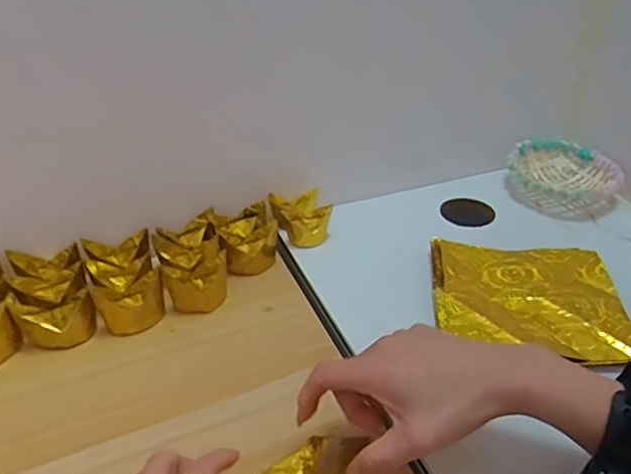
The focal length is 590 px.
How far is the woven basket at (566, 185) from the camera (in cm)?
68.6
